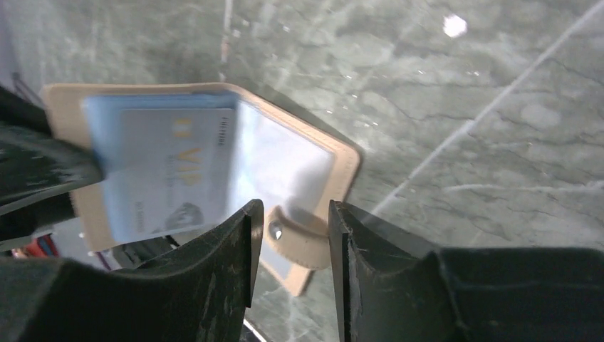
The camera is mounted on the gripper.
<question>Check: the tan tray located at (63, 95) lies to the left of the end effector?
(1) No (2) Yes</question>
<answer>(2)</answer>
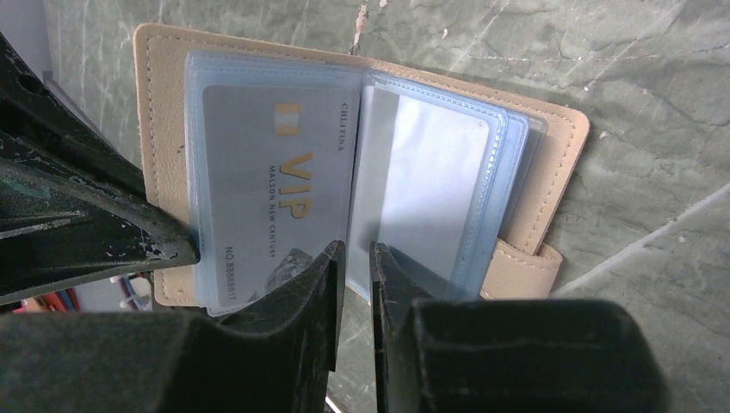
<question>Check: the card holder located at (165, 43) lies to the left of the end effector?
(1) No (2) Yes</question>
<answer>(2)</answer>
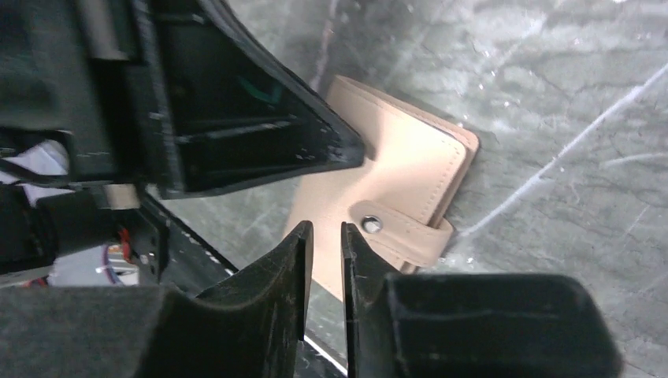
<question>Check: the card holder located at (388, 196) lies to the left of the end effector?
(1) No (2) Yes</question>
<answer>(1)</answer>
